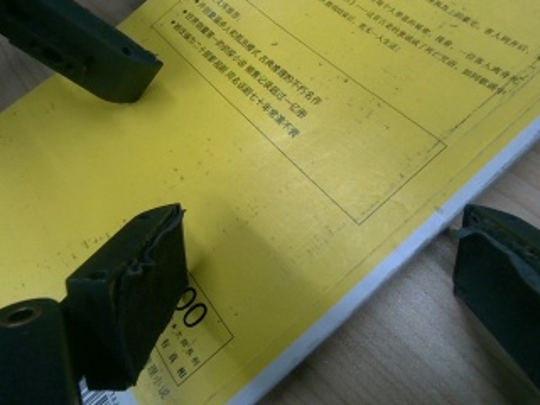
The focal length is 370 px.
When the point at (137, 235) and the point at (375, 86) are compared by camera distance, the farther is the point at (375, 86).
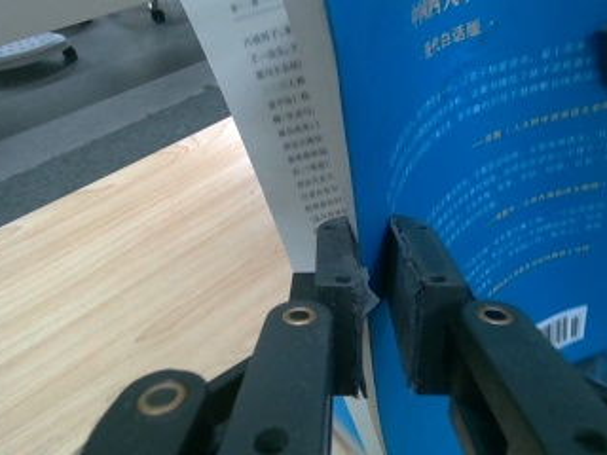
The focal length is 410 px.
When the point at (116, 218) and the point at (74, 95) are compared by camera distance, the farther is the point at (74, 95).
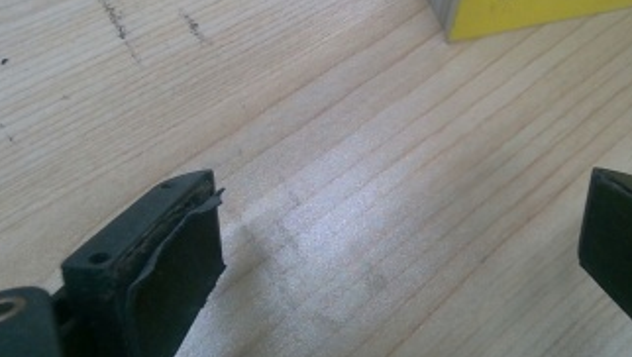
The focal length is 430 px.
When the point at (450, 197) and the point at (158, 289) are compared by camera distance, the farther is the point at (450, 197).
